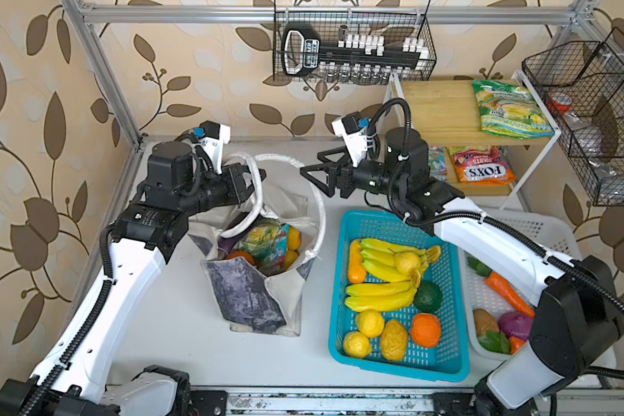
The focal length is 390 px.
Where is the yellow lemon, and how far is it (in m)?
(371, 323), 0.819 m
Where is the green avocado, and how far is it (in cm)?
(429, 296), 84.2 cm
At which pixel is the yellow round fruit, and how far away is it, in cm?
(356, 345), 78.9 cm
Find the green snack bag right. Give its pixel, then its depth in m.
(505, 109), 0.774 m
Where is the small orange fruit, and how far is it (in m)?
(357, 273), 0.898 m
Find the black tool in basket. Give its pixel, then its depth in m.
(303, 52), 0.853 m
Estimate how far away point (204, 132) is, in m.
0.648
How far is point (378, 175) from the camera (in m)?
0.683
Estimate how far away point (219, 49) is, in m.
1.024
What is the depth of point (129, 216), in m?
0.529
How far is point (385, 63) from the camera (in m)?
0.856
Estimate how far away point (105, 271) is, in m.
0.464
